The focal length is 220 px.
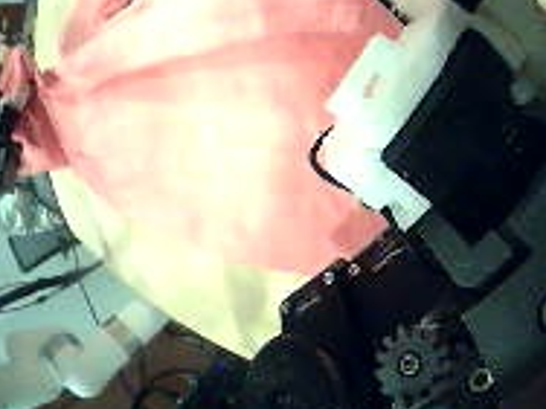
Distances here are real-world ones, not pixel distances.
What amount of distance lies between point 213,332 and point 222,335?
0.80 inches

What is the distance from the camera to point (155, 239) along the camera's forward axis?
294 mm

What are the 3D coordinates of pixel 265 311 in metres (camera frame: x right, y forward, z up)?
(-0.008, 0.267, -0.133)

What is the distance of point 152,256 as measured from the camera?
32.4 centimetres

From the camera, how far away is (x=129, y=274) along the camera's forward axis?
0.422 metres

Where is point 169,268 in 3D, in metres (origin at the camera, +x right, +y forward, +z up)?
(-0.151, 0.315, -0.102)

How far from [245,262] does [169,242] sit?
0.381 ft

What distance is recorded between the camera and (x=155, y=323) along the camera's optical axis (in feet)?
1.458

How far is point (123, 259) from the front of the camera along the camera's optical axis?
0.399 metres

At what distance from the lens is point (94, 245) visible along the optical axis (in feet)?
1.533

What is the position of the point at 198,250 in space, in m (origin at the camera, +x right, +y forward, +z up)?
(-0.087, 0.261, -0.059)

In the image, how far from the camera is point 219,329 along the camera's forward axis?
35.2 centimetres

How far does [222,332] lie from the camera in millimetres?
353

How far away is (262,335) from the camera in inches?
11.94

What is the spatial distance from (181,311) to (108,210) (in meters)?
0.224
